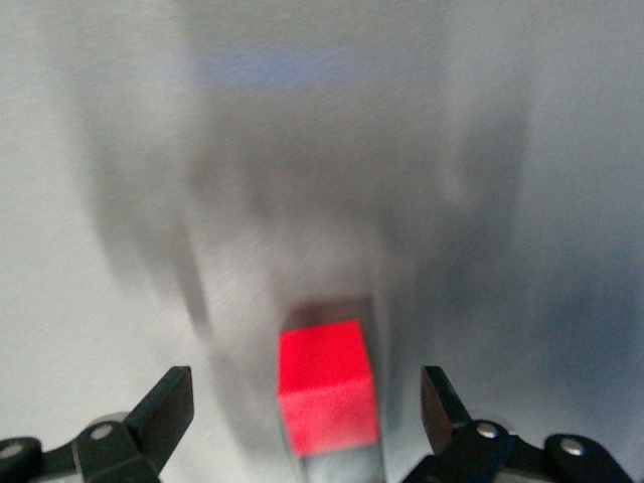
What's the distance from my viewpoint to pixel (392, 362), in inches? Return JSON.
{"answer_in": 7.0}
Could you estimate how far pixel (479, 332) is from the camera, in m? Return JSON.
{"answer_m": 0.175}
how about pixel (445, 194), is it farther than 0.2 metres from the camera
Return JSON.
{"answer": false}
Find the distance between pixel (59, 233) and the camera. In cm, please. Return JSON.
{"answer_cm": 13.1}
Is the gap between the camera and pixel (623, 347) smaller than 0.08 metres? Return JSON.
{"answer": false}
